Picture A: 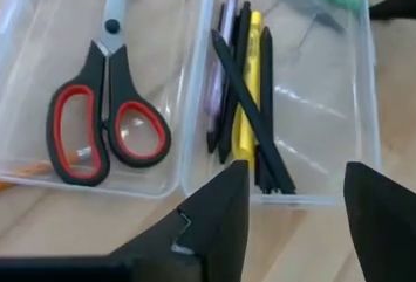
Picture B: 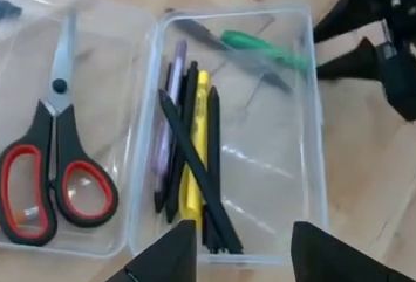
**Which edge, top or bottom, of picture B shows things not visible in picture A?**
top

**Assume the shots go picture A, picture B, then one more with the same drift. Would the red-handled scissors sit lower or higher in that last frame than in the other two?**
lower

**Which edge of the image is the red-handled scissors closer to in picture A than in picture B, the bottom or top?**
top

